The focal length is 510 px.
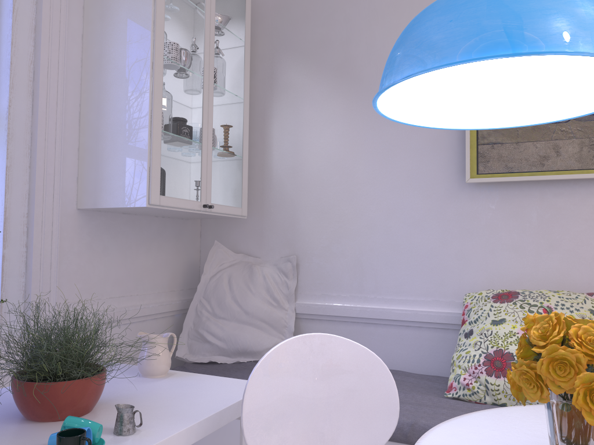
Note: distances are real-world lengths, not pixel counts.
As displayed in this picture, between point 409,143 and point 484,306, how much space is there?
898 millimetres

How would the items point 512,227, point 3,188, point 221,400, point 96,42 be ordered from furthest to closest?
point 512,227 → point 96,42 → point 3,188 → point 221,400

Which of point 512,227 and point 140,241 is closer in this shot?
point 512,227

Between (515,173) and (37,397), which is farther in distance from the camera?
(515,173)

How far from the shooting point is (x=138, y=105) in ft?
7.03

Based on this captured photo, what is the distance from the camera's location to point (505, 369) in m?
1.94

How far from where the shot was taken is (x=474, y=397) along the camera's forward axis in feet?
6.50

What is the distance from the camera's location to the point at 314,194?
9.26 feet

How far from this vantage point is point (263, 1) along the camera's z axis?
3.02 m

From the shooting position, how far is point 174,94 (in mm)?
2259

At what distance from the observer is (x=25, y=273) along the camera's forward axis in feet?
6.77

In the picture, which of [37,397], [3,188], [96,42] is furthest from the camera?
[96,42]

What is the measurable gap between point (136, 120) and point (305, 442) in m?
1.45

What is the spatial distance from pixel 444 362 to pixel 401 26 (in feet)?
5.64

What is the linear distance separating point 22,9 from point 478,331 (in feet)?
7.42

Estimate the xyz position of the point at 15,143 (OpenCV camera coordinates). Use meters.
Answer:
(-1.11, -0.31, 2.03)

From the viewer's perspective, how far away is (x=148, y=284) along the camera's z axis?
2.68 meters

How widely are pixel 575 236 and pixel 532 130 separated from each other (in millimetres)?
515

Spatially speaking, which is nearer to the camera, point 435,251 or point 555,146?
point 555,146

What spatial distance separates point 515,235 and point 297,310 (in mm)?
1171

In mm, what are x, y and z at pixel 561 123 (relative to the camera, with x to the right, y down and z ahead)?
(1177, -442, 2286)

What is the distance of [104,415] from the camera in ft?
4.53

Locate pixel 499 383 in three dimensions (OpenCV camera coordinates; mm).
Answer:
(762, 605, 1933)
